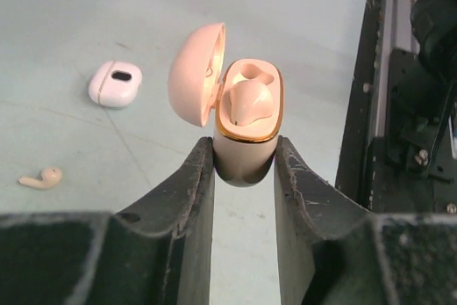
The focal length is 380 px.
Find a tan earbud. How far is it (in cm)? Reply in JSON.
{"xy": [51, 173], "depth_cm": 29.8}
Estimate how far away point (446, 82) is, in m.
0.370
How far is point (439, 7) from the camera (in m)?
0.350
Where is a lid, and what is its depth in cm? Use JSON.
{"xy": [198, 61], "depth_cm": 11.9}
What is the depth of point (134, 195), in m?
0.312
